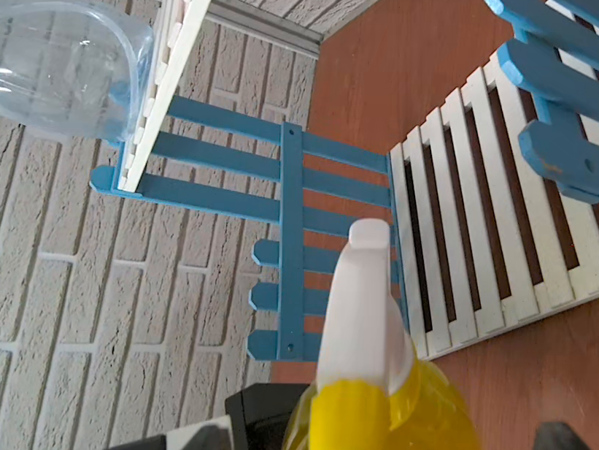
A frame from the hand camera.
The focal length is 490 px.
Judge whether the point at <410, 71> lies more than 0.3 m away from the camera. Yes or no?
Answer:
yes
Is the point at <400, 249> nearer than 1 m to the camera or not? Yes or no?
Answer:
yes
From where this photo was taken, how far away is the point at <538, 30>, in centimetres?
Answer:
20.6 cm, roughly.
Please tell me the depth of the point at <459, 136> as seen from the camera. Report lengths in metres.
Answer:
The camera is 0.443 m from the point at <459, 136>.
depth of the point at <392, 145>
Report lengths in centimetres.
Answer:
58.4 cm or so.
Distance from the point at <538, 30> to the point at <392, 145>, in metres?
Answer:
Roughly 0.378 m in a straight line.
